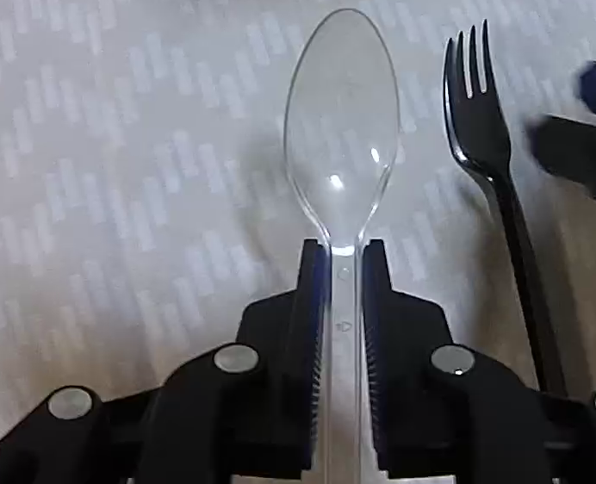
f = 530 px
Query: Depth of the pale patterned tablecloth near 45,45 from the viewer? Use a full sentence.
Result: The camera sees the pale patterned tablecloth near 45,45 at a depth of 0.163m.
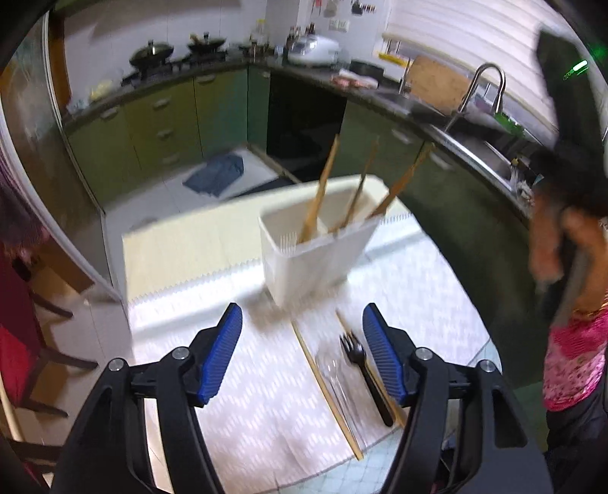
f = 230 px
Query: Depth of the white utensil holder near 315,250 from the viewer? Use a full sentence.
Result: The camera sees the white utensil holder near 315,250 at a depth of 0.236m.
